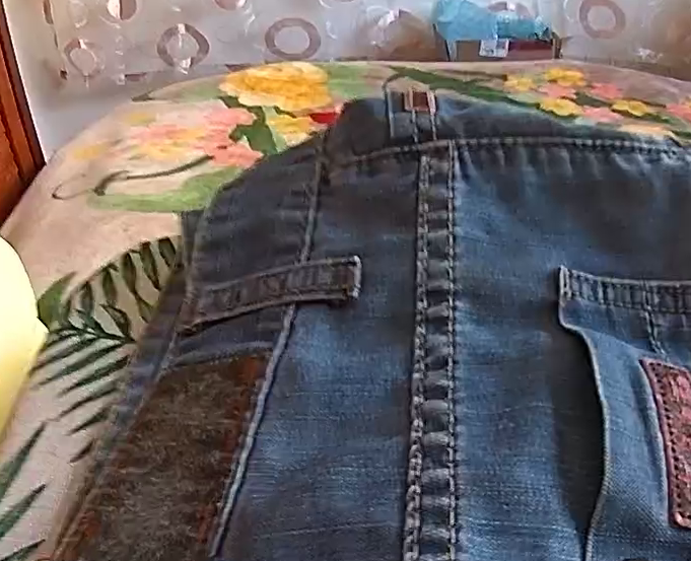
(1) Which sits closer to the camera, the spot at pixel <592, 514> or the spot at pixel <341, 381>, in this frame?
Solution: the spot at pixel <592, 514>
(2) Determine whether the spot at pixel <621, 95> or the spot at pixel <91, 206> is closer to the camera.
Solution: the spot at pixel <91, 206>
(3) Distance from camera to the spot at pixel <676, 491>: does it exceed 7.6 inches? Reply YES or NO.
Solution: NO
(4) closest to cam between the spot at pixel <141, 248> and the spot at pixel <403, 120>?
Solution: the spot at pixel <403, 120>
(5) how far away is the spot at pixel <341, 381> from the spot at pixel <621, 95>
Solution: 45.1 inches
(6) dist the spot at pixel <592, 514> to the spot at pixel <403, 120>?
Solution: 5.3 inches
